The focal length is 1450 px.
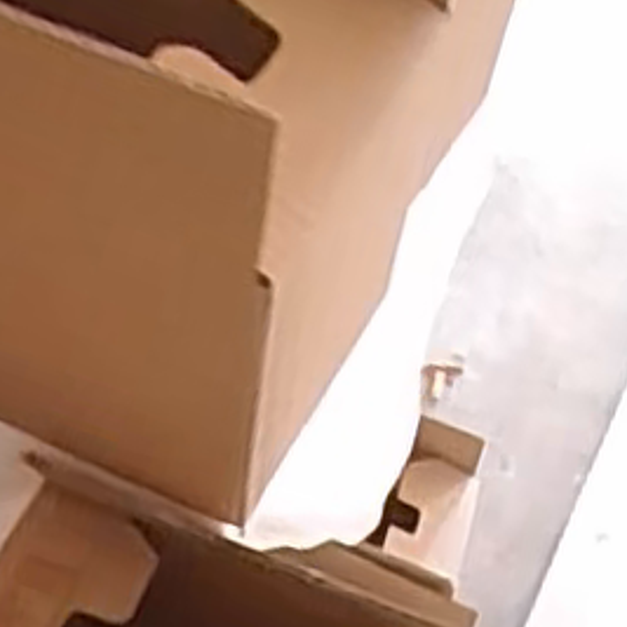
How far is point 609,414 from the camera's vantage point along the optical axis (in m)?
1.428

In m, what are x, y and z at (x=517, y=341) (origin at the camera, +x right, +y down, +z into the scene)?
(0.202, 0.028, 1.471)

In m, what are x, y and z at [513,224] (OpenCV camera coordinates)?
(0.222, -0.100, 1.642)

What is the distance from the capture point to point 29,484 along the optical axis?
606 mm

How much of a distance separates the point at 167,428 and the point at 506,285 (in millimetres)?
1043

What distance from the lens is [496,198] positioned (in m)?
1.647

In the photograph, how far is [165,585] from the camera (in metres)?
0.588

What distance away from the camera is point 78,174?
45.4cm

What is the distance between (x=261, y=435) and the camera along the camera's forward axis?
0.526 metres

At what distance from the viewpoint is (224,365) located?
48.6 centimetres

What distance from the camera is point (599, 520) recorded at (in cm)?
134.0

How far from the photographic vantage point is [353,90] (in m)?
0.492

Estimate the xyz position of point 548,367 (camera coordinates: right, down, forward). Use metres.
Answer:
(0.232, 0.053, 1.467)
